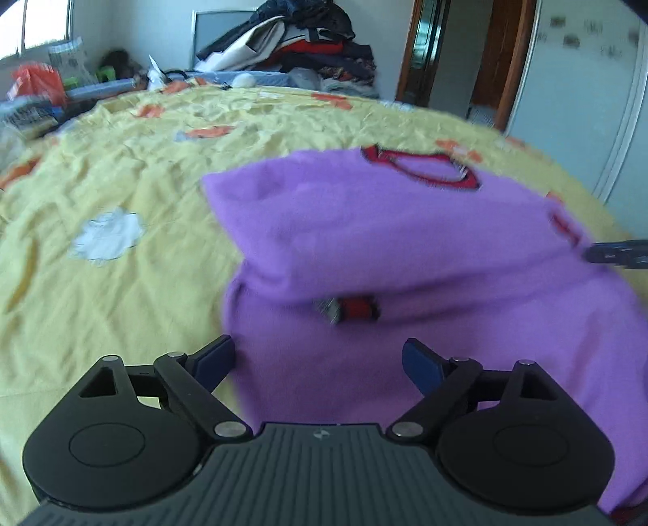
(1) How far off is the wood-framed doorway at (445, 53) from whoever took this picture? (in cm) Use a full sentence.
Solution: The wood-framed doorway at (445, 53) sits 293.1 cm from the camera.
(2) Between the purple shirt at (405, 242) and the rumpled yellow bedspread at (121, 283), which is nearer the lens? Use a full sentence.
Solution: Comparing how far the rumpled yellow bedspread at (121, 283) and the purple shirt at (405, 242) are from the camera, the nearer is the rumpled yellow bedspread.
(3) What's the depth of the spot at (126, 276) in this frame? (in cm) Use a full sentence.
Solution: The spot at (126, 276) is at a depth of 17.4 cm.
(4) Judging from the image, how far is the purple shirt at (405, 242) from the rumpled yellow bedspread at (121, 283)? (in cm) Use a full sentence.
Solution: As the crow flies, the purple shirt at (405, 242) to the rumpled yellow bedspread at (121, 283) is 21.1 cm.
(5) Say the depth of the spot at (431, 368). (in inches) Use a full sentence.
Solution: The depth of the spot at (431, 368) is 4.2 in.
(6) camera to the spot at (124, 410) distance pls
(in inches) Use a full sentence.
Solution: Along the camera's viewing axis, the spot at (124, 410) is 2.3 in out.
